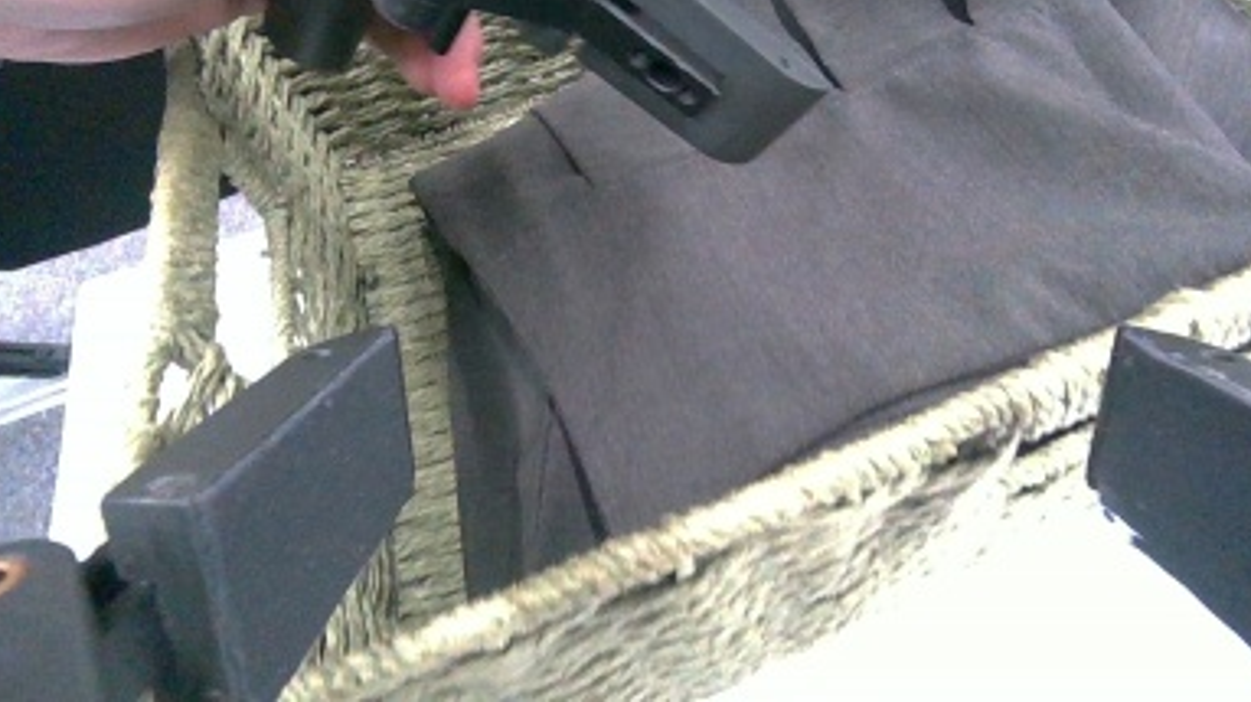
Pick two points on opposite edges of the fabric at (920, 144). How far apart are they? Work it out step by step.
Real span ~ 29.7 cm
Edge pixels: (455, 348), (1230, 9)
Span in pixels = sqrt((1230 - 455)**2 + (348 - 9)**2) = 846 px
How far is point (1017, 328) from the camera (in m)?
0.16
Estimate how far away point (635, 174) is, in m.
0.22
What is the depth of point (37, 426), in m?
1.01
